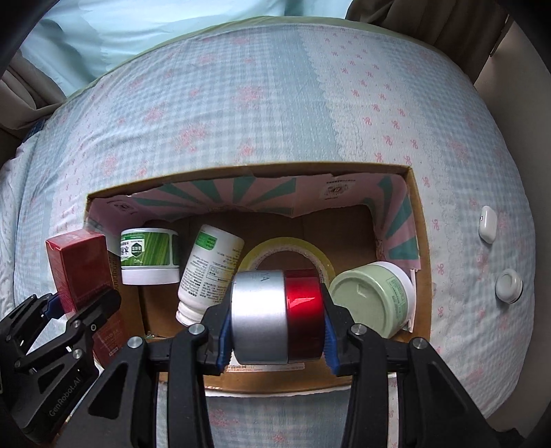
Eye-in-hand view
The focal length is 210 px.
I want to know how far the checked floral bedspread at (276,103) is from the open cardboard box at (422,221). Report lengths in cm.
24
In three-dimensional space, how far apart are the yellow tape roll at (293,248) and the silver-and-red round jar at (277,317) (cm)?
11
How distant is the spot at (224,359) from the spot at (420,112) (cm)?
41
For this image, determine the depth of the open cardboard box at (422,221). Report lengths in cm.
13
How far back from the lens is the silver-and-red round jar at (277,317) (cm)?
9
